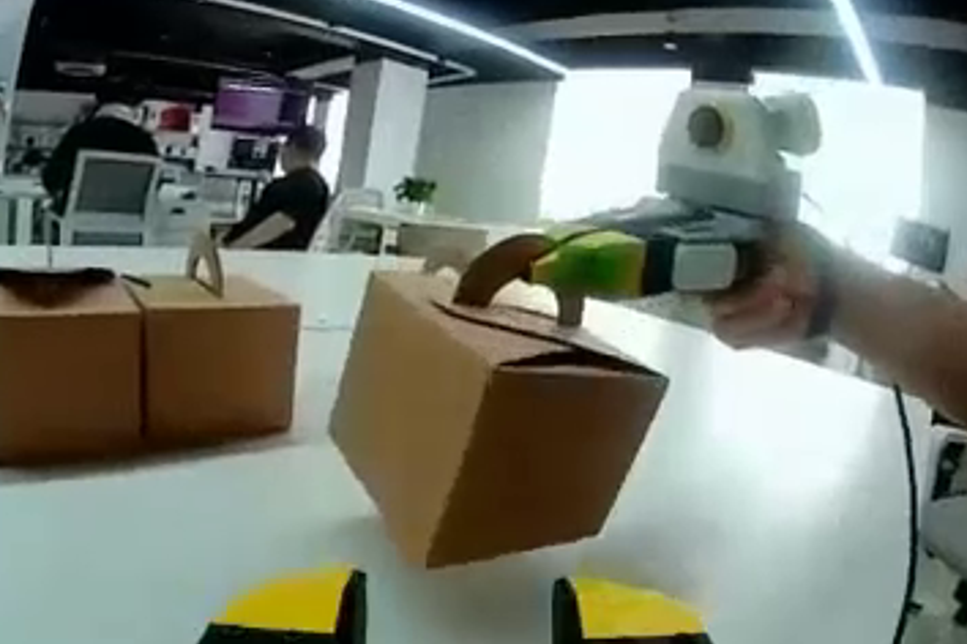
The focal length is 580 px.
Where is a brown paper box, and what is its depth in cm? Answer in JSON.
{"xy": [490, 429], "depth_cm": 18.1}
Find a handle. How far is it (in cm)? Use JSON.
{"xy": [203, 252], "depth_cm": 33.7}
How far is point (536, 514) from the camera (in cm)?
20.5
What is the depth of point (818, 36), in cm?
337.3
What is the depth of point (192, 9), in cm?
442.6
